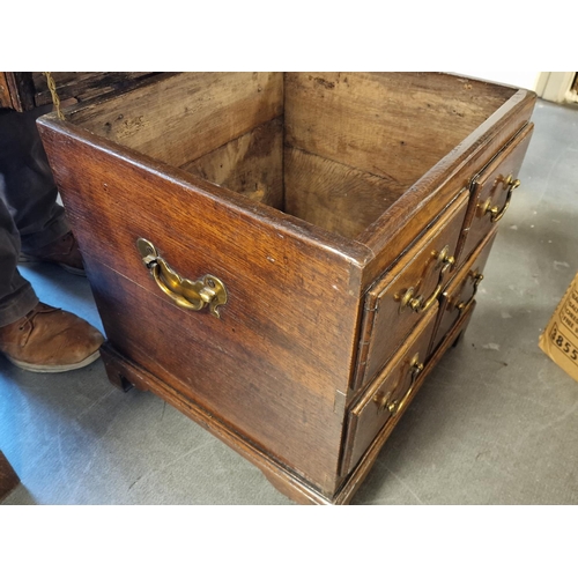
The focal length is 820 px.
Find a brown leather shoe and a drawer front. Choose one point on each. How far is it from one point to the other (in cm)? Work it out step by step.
Brown leather shoe: pixel (58, 254), depth ≈ 151.4 cm
Drawer front: pixel (407, 293), depth ≈ 91.0 cm
Offset across the image ≈ 56.3 cm
Depth offset = 151.4 − 91.0 = 60.4 cm
Straight-line distance = √(offset across the image² + depth offset²) = √(56.3² + 60.4²) = 82.6 cm
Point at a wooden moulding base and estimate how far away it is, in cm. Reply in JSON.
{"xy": [253, 452], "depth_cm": 109.5}
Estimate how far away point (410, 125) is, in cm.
117.3
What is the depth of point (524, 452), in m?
1.228
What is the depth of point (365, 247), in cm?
80.8
